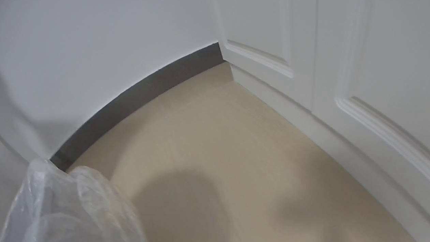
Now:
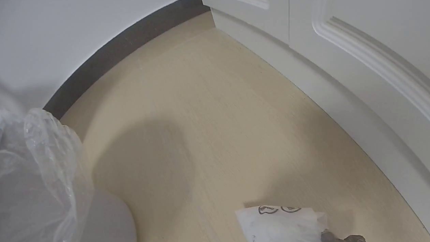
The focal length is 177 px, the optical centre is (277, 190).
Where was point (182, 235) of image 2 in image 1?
out of view
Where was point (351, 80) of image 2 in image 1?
[367, 147]
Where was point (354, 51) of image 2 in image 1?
[370, 125]
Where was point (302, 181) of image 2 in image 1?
[327, 232]
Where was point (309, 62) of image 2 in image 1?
[328, 126]
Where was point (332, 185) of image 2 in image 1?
[352, 233]
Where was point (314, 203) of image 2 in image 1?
out of view
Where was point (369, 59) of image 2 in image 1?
[383, 133]
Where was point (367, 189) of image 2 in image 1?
[382, 235]
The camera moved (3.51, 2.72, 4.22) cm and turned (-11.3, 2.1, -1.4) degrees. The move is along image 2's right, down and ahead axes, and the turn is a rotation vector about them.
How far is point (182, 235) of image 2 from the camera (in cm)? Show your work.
Same point in image 1: out of view, so can't triangulate
Estimated depth ~ 24.0 cm
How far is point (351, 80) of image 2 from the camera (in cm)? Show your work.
Same point in image 1: (367, 147)
Lens distortion: too large to triangulate
Estimated depth ~ 18.0 cm
